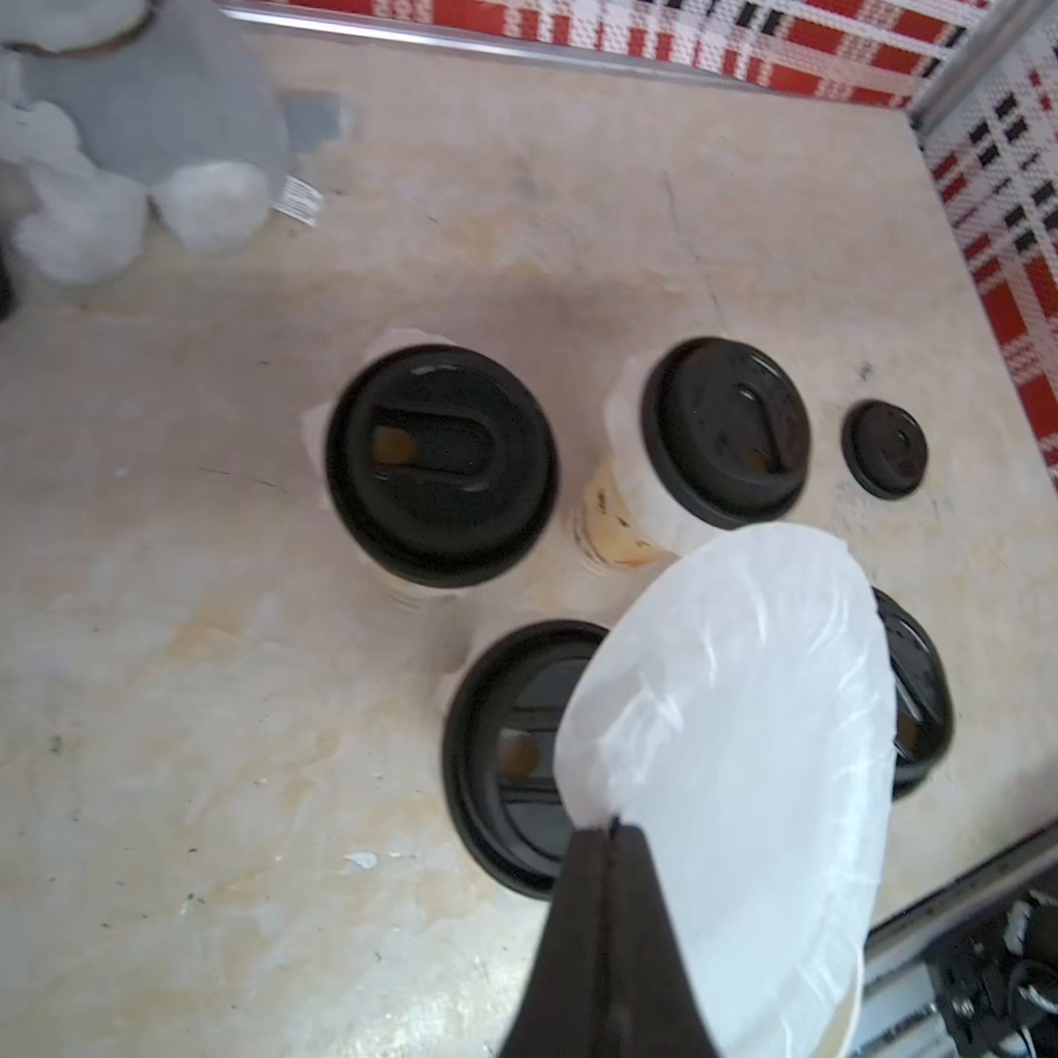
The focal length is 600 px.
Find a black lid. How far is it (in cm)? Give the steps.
Location: (437, 453)
Endpoints: (365, 369), (517, 560)
Size in pixels = sqrt((517 - 365)**2 + (560 - 369)**2) = 244 px
Actual size ~ 8.7 cm
Distance from the camera = focal length * actual size / size in pixels = 600 * 8.7 / 244 = 21.4 cm
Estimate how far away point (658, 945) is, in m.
0.068
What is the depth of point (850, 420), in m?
0.541
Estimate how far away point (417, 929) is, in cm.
33.3
